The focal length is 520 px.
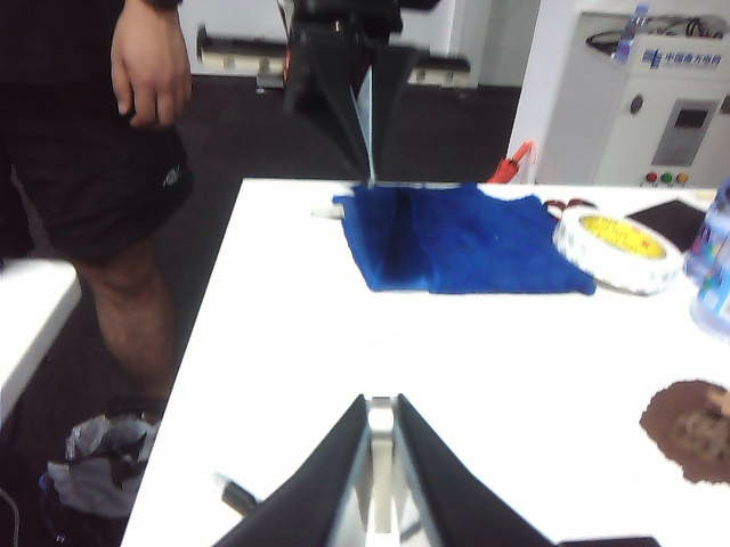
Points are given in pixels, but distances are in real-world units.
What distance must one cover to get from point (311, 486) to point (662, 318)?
1.502 feet

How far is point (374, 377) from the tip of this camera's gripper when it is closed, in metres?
0.283

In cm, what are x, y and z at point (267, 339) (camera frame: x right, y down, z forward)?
(-8.2, 5.3, 40.8)

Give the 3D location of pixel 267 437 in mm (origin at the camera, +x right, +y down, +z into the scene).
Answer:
(-66, 105, 330)

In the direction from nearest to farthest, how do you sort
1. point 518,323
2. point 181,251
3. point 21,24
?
point 518,323, point 21,24, point 181,251

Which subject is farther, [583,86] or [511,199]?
[583,86]

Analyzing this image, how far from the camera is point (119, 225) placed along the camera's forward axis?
0.794 m

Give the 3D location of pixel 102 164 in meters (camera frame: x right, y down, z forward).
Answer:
(-0.376, -0.150, 0.728)

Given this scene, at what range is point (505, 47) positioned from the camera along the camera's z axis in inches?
140.16

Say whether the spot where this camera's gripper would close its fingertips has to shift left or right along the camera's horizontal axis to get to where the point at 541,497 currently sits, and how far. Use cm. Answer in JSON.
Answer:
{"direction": "right", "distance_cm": 10.6}

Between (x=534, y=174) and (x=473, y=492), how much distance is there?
237.1cm

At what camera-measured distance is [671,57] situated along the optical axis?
1.564 metres

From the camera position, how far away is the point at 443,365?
0.390 meters

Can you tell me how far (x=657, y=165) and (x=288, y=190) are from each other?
159.9 cm

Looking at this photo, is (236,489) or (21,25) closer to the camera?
(236,489)

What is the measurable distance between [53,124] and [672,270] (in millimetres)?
722

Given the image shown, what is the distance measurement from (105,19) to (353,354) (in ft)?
1.732

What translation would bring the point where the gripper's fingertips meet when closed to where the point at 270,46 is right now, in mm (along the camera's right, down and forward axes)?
(-46, -161, 190)

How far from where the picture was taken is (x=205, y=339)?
40.5 cm

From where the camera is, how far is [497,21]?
136.24 inches

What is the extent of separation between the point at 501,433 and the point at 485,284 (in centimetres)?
15.6

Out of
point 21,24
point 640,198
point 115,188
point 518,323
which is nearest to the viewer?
point 518,323

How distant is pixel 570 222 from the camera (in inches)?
19.57

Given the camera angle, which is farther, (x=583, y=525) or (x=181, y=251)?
(x=181, y=251)

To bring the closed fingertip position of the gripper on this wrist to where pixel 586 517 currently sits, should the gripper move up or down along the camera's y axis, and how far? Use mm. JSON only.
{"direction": "down", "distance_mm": 99}

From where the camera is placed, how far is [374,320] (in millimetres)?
431

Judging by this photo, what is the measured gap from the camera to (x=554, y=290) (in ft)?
1.527
